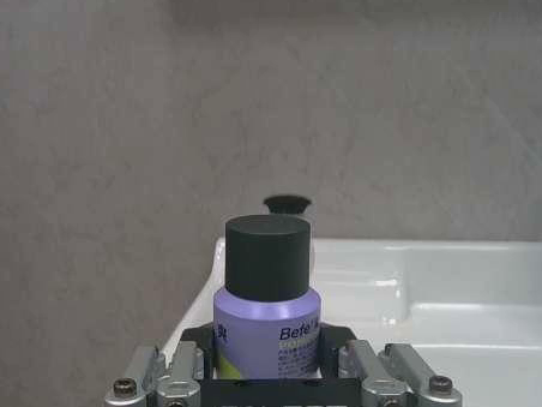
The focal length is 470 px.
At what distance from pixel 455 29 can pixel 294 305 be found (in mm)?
447

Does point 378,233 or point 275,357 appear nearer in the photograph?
point 275,357

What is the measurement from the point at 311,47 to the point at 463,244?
0.907 ft

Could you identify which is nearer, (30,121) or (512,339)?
(512,339)

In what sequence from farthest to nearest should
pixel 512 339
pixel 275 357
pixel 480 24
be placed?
pixel 480 24 → pixel 512 339 → pixel 275 357

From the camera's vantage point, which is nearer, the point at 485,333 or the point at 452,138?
the point at 485,333

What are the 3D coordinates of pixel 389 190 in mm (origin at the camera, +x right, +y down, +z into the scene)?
(134, -14, 548)

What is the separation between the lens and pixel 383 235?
1.824ft

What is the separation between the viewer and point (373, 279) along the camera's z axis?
519 mm

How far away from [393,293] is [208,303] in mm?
206

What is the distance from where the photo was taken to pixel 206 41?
536 mm

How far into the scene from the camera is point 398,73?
0.53 meters

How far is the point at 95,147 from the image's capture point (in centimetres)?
56.7

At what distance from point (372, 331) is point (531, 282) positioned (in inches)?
7.72

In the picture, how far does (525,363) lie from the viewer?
1.445ft

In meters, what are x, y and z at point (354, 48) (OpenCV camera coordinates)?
(0.090, -0.168, 0.527)

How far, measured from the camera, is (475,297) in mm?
528

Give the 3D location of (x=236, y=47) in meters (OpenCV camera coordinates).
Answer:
(-0.039, -0.174, 0.535)

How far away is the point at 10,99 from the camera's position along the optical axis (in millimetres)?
566

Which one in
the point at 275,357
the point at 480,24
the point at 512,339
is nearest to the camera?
the point at 275,357

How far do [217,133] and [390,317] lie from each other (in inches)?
11.01

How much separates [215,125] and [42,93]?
0.22 meters

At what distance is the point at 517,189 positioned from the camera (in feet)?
1.77
